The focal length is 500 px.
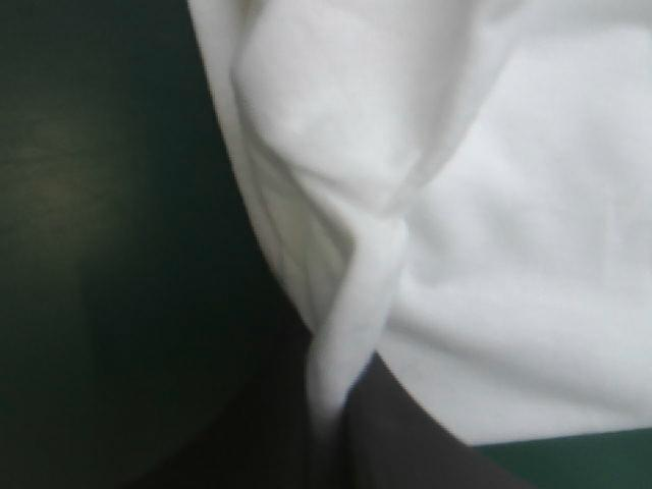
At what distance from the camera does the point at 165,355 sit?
0.118 m

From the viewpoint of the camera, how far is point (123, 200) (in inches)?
4.24

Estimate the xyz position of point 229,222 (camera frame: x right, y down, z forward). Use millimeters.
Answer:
(-20, 1, 110)

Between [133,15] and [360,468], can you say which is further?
[133,15]

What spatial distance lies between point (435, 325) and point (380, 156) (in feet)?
0.129

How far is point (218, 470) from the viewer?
0.202 feet

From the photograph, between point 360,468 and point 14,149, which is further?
point 14,149

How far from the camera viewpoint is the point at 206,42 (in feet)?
0.324

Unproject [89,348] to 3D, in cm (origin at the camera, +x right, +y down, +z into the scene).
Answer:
(-5.3, 3.0, 11.6)

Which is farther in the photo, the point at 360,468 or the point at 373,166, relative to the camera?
the point at 373,166

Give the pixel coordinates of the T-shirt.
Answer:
(509,204)

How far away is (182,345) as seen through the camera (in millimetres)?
117

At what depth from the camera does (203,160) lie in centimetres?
10.6

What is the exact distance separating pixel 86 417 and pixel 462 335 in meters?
0.089

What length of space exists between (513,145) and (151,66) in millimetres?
78

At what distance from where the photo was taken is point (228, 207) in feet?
0.359

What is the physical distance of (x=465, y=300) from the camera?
0.113m

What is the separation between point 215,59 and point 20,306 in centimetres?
6.9
